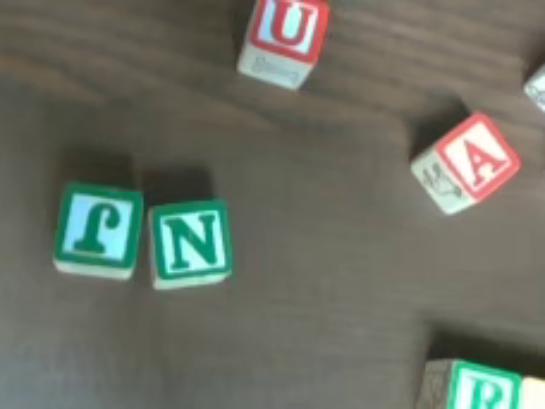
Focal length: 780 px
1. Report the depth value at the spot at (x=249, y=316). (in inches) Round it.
13 in
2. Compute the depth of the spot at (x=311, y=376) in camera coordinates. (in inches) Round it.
13 in
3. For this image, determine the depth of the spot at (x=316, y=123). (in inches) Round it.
14 in
